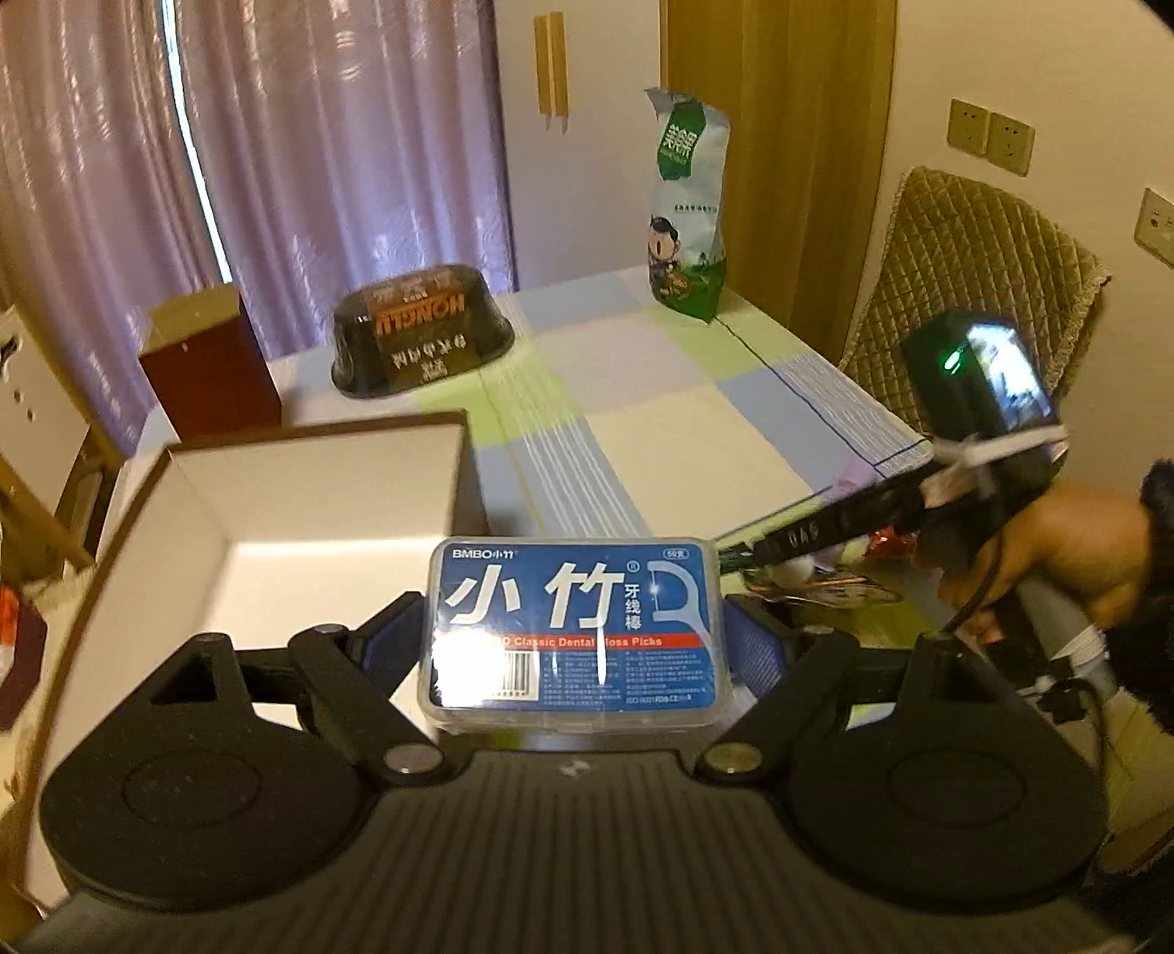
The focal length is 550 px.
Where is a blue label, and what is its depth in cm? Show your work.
Position in the image: (577, 630)
Edge pixels: (433, 625), (709, 626)
Size in pixels = √((709 − 433)² + (626 − 625)²) = 276 px
True size ≈ 7.1 cm
Depth = focal length × true size ÷ size in pixels = 550 × 7.1 ÷ 276 = 14.1 cm
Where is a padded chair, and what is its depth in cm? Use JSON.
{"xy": [968, 293], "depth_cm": 70.4}
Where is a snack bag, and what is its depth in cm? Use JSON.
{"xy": [686, 205], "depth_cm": 55.5}
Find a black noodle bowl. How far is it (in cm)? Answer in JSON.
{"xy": [422, 330], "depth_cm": 53.4}
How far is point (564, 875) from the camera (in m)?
0.042
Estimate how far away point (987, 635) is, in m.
0.186
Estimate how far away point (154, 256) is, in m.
1.065
